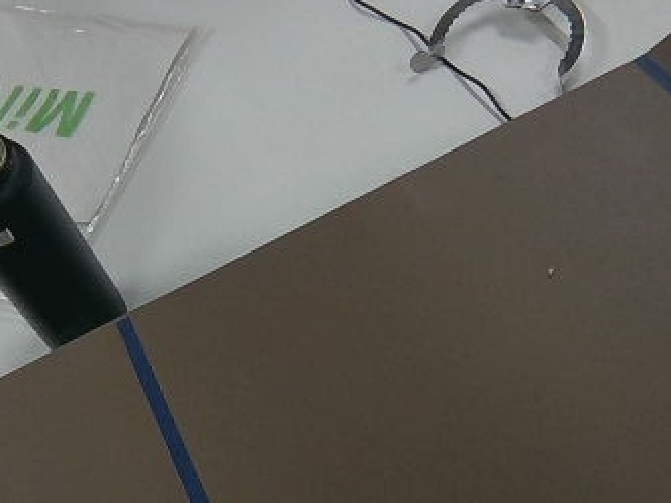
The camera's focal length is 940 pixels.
Query: What's the 3D distance the spot at (477, 184) to the spot at (512, 21) (millimetres)? Answer in JSON.
Result: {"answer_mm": 307}
Query: black bottle visible? Answer in JSON.
Result: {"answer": true}
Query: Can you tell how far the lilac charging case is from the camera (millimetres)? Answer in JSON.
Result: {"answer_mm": null}
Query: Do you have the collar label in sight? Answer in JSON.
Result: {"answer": false}
Query: what is distance between the spot at (651, 152) and the spot at (552, 360)
Report lengths in millimetres. Answer in JSON.
Result: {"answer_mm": 169}
